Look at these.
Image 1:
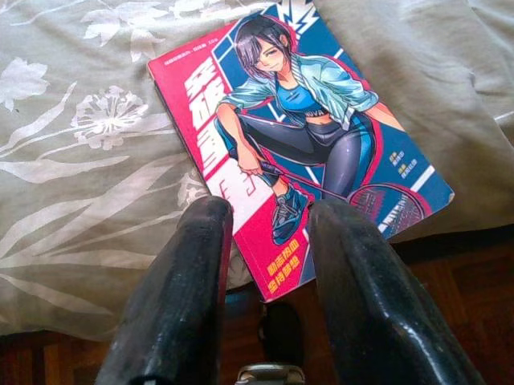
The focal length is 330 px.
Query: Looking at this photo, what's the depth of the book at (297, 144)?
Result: About 9.2 inches.
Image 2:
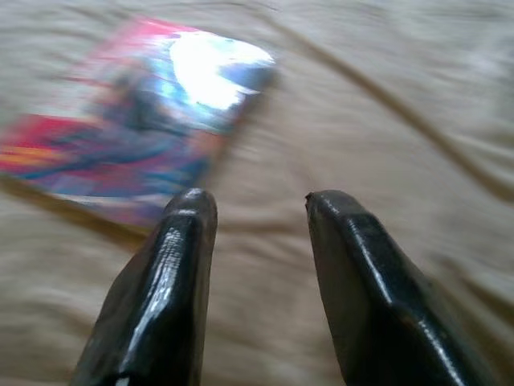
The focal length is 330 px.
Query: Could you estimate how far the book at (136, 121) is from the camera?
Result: About 8.8 inches.
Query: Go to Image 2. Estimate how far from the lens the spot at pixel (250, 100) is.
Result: About 9.0 inches.
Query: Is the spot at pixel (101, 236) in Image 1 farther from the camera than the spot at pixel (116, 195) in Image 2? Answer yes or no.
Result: Yes.
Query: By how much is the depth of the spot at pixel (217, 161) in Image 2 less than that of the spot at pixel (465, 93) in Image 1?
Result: 1.8 inches.
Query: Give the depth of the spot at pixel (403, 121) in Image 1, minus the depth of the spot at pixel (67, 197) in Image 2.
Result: 1.6 inches.
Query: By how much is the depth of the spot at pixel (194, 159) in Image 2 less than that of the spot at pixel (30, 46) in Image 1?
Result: 2.4 inches.
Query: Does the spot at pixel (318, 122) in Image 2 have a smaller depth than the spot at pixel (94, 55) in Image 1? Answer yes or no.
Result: Yes.
